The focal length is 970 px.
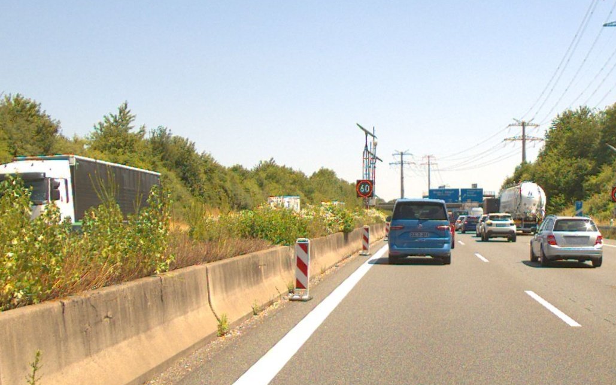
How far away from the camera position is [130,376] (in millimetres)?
8242

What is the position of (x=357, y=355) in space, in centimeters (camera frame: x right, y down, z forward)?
(52, 165, 1023)

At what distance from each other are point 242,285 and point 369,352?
409 cm

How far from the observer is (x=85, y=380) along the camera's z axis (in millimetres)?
7413

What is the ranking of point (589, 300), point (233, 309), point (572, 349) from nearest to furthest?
point (572, 349)
point (233, 309)
point (589, 300)

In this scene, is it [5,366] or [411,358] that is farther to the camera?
[411,358]

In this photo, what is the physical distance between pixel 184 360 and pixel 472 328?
4.35 meters

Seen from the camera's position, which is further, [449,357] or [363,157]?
[363,157]

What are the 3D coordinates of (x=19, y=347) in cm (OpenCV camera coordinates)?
(-184, 95, 645)

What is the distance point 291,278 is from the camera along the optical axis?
1878 centimetres

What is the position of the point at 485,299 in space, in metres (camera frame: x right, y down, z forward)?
(3.15, 1.81, 16.97)

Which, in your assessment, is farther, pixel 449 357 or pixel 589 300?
pixel 589 300

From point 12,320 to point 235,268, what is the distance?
7436 millimetres

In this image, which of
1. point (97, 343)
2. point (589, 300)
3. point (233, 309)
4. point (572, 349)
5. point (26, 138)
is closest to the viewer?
point (97, 343)

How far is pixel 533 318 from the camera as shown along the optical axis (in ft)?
44.8

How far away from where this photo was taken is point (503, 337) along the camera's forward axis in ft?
37.9

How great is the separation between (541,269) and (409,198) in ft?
16.1

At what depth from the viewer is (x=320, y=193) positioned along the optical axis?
27.7 m

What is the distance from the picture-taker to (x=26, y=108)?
245ft

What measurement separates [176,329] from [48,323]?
135 inches

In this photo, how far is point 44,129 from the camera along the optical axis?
246 ft

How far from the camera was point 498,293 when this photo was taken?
58.5 ft

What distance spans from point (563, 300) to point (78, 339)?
36.0ft
